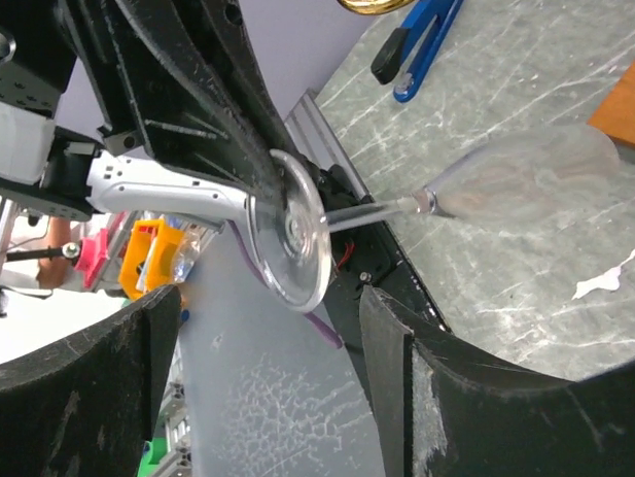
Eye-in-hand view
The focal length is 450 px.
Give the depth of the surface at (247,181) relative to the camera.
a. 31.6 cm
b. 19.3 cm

b

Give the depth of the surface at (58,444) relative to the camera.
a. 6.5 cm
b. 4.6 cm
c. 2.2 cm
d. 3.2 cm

a

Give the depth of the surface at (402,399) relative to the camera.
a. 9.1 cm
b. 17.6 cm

a

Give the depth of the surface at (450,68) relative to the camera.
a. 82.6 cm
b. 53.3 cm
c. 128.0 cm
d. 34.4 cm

b

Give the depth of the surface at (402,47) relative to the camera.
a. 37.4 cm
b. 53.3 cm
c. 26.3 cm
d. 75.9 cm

b

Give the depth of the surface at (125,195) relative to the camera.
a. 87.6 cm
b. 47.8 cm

b

